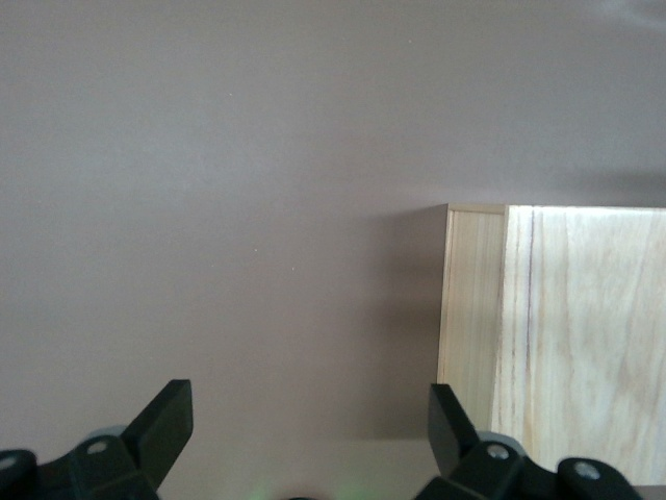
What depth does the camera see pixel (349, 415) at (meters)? Depth: 0.692 meters.
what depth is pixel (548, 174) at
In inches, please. Roughly 25.9 inches from the viewpoint.
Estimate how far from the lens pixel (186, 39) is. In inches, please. 23.8 inches from the camera.
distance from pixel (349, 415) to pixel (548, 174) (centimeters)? roughly 52.4 centimeters
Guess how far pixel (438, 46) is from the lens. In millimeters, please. I'd say 625 millimeters.
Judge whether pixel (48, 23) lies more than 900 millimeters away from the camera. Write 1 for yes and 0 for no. 0
